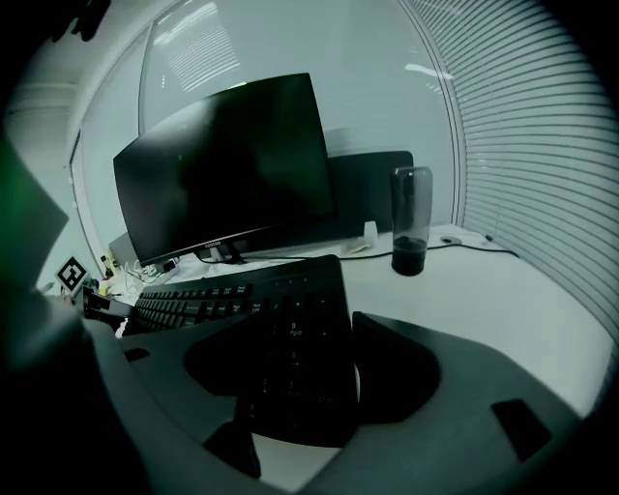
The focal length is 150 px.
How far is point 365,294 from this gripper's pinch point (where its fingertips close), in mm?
172

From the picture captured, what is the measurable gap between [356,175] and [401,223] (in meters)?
0.20

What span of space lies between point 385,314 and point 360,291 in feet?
0.21

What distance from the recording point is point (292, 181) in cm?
29.8

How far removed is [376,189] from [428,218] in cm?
19.8

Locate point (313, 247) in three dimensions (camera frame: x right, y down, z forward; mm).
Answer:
(12, 13, 438)

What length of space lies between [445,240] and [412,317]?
1.003 feet

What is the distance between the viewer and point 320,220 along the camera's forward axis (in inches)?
13.14

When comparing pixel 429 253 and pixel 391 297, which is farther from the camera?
pixel 429 253

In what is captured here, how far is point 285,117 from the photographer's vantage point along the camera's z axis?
252 millimetres

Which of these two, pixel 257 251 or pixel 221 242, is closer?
pixel 221 242

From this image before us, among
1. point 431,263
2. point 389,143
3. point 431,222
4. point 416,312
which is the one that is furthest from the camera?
point 431,222

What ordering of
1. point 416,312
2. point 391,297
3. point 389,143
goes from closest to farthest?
point 416,312, point 391,297, point 389,143

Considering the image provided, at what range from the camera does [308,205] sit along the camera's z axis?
0.32 m

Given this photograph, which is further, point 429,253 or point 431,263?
point 429,253

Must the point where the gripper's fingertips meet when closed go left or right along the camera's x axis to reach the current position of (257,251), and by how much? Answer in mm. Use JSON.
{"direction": "left", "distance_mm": 170}

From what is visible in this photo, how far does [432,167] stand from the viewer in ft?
1.21

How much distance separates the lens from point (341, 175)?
0.37 metres

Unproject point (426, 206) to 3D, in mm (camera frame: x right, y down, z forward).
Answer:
(190, -61, 199)

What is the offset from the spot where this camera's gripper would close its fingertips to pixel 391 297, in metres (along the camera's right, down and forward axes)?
(0.143, 0.037, 0.112)

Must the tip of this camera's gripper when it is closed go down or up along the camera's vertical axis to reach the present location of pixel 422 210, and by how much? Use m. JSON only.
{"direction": "up", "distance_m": 0.107}

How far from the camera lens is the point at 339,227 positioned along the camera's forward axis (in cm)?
43.5

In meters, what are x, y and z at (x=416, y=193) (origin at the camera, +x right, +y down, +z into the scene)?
(0.166, -0.077, 0.192)

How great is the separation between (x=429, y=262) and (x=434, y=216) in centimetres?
28.0

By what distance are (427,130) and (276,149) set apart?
483mm

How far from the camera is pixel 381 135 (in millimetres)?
358

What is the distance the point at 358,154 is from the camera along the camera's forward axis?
340 mm
